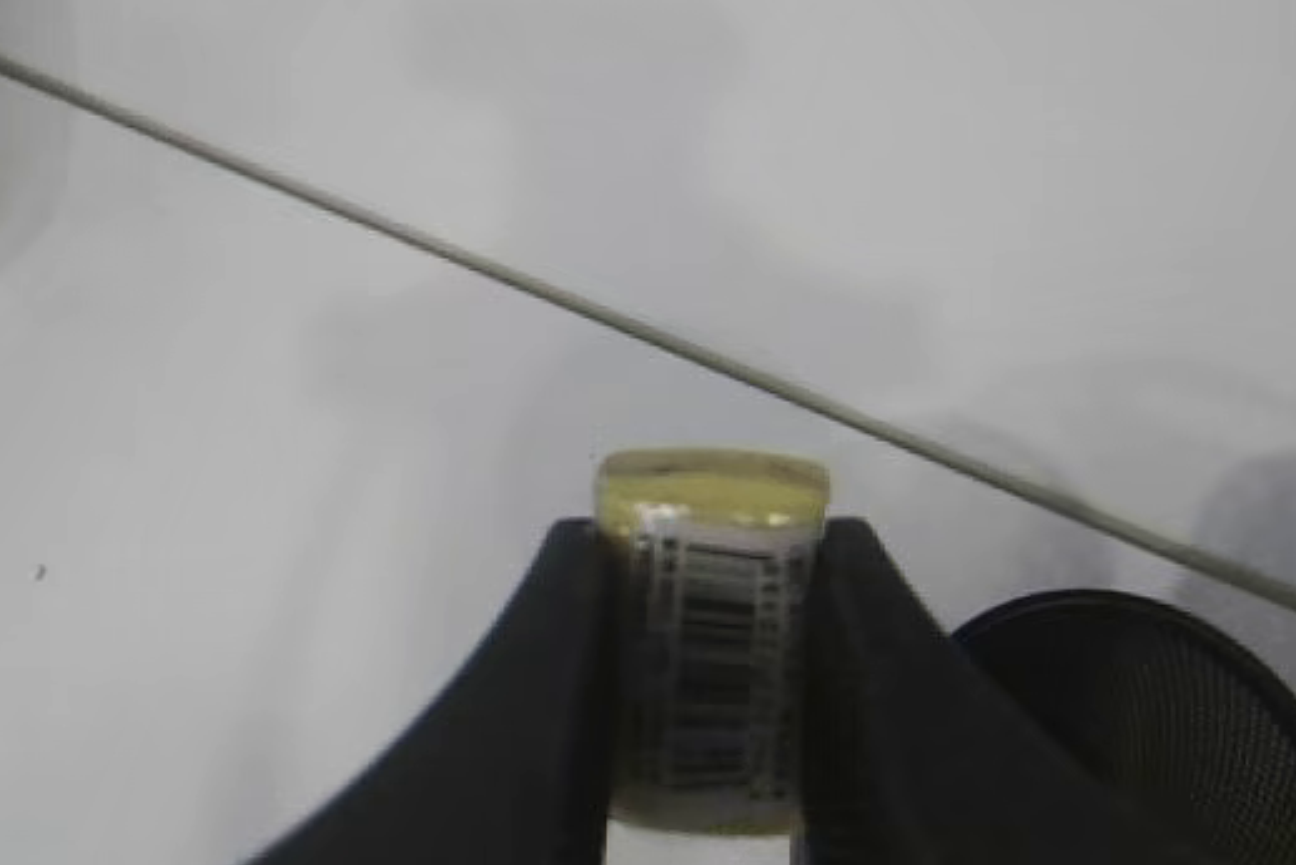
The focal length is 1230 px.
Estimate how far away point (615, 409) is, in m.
0.319
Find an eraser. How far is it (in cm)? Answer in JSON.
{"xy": [710, 640], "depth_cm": 10.7}
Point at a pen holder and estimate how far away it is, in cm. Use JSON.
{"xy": [1174, 748], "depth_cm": 22.0}
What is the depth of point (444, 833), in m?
0.069
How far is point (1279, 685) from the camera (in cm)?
20.0
